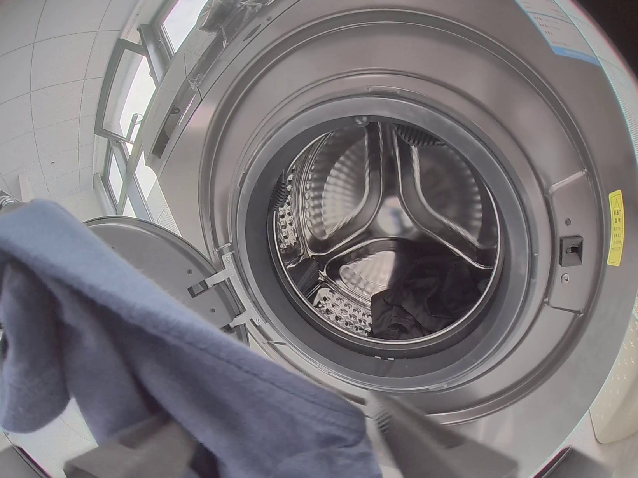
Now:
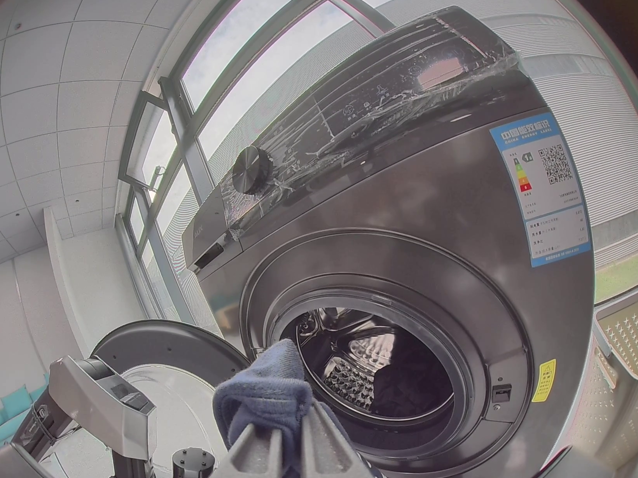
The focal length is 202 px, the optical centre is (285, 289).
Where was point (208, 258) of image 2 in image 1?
[166, 136]
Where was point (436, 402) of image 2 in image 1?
[453, 321]
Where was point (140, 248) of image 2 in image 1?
[120, 207]
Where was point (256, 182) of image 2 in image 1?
[220, 15]
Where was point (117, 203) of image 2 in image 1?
[95, 161]
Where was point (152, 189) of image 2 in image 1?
[129, 141]
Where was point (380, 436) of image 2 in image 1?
[385, 364]
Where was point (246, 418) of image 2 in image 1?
on the gripper
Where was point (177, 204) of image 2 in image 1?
hidden
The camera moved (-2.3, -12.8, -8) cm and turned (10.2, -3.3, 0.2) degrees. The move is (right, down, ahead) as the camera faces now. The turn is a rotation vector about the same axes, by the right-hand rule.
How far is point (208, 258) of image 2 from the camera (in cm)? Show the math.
Match in image 1: (166, 136)
Lens distortion: too large to triangulate
Estimated depth ≈ 36.3 cm
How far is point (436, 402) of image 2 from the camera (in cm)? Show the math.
Match in image 1: (453, 321)
Lens distortion: too large to triangulate
Estimated depth ≈ 30.3 cm
